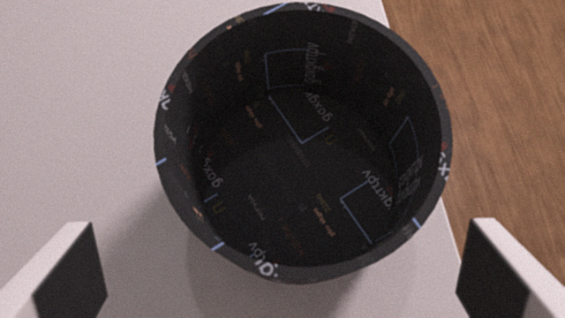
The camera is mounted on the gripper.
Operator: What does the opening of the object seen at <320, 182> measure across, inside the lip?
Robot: around 98 millimetres
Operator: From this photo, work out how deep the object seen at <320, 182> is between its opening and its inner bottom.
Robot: around 67 millimetres
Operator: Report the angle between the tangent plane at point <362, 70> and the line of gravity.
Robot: around 0°
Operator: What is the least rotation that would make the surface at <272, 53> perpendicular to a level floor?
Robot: around 0°
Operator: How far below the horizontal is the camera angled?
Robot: around 71°
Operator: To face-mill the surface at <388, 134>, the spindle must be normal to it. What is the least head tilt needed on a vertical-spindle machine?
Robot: around 90°
